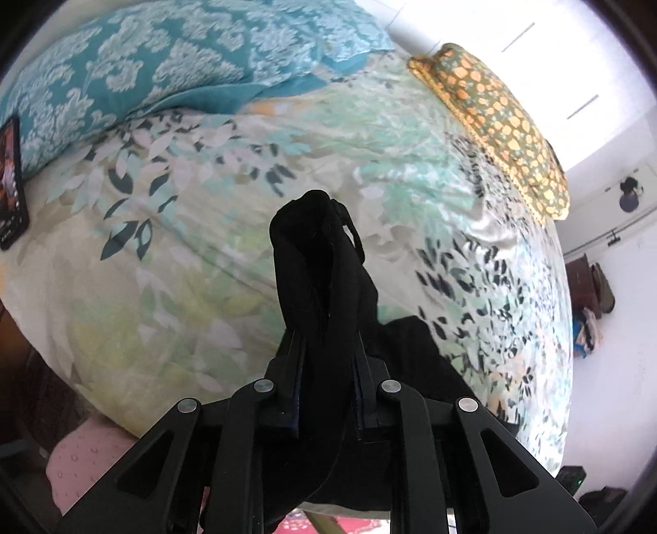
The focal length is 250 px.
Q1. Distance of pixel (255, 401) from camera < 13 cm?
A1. yes

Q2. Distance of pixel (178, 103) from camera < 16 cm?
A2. no

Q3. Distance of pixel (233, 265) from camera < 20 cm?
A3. no

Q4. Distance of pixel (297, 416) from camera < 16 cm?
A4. yes

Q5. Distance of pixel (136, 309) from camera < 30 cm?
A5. yes

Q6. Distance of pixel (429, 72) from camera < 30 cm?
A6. no

